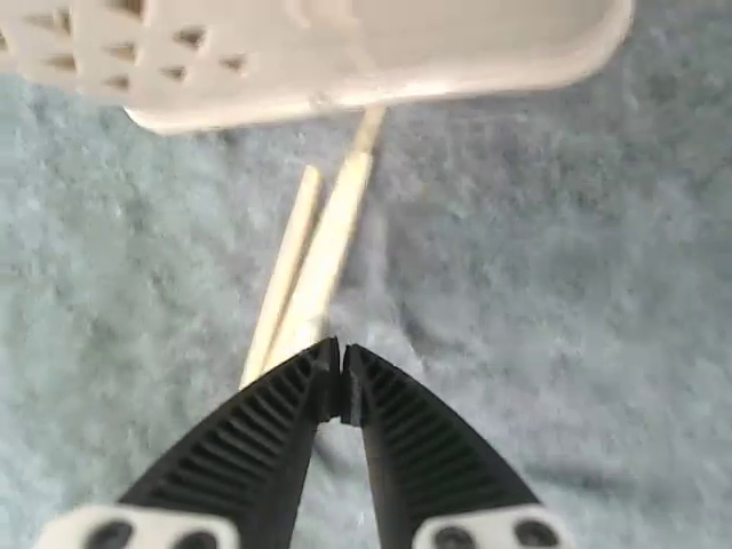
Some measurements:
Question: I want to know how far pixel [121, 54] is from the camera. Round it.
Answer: 0.11 m

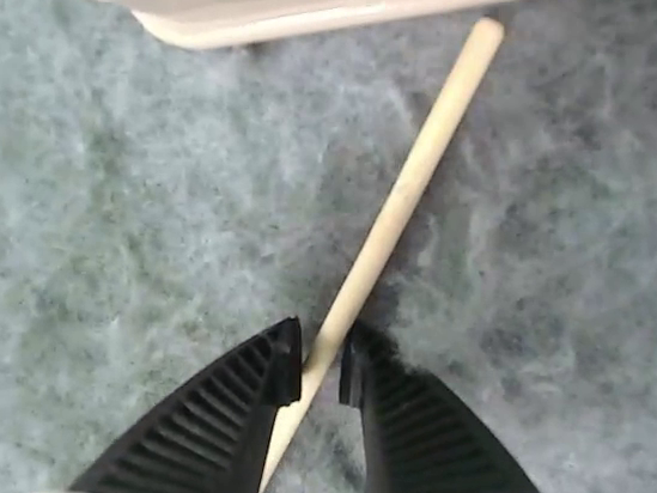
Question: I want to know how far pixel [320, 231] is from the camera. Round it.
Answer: 0.12 m

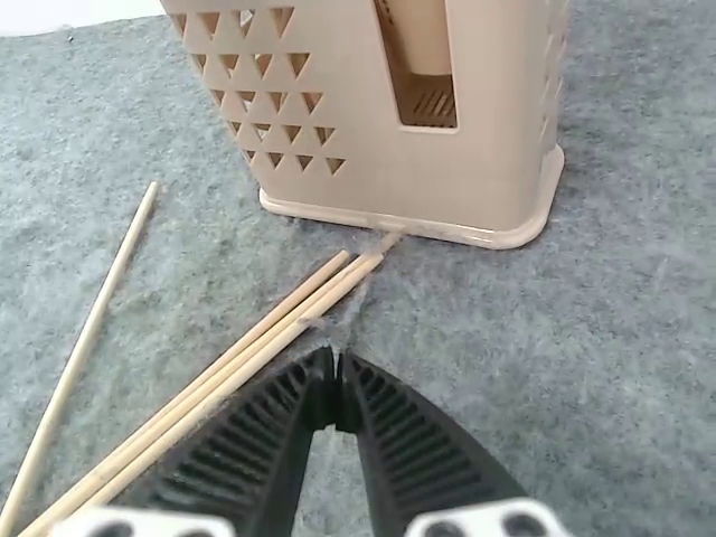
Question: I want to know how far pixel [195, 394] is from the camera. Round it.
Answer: 0.20 m

